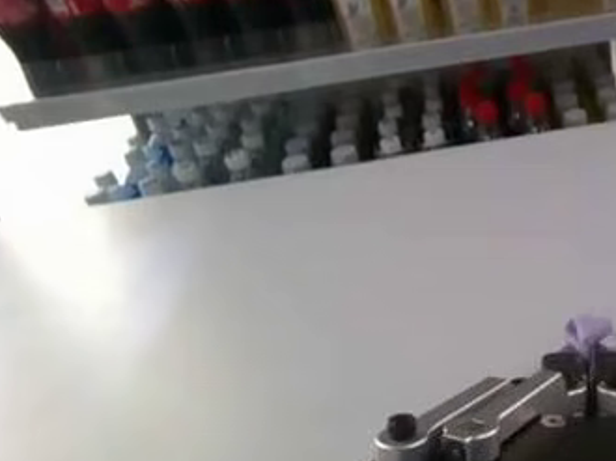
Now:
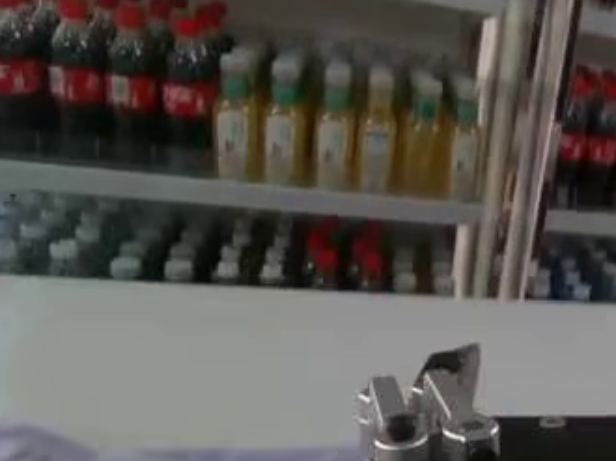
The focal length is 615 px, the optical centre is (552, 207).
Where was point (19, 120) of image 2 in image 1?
[149, 36]
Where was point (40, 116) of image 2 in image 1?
[164, 27]
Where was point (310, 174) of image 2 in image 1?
[444, 19]
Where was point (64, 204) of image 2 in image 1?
[224, 117]
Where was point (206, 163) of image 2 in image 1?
[335, 35]
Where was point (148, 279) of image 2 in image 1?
[321, 171]
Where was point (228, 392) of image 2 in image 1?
[454, 289]
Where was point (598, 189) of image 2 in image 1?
out of view
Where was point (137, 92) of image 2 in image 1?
out of view
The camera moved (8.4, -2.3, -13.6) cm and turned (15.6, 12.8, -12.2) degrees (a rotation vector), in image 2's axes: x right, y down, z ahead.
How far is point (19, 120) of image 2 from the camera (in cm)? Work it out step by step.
Match in image 1: (149, 36)
Lens distortion: too large to triangulate
Depth by eye ≈ 86.9 cm
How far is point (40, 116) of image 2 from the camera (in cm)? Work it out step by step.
Match in image 1: (164, 27)
Lens distortion: too large to triangulate
Depth by eye ≈ 87.7 cm
